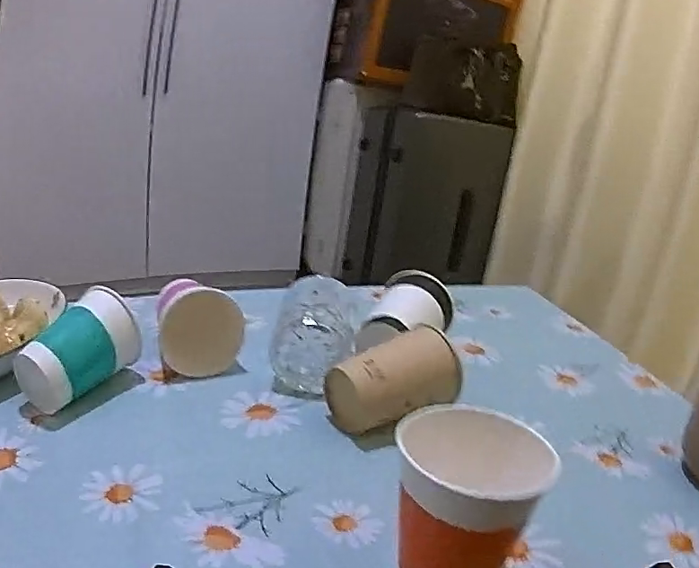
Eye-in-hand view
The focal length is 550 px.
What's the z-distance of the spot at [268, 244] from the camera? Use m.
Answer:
1.82 meters.
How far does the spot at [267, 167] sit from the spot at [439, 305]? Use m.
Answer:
1.32 meters.
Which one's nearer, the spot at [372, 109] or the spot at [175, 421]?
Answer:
The spot at [175, 421].
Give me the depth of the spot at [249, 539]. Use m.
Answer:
0.29 meters.
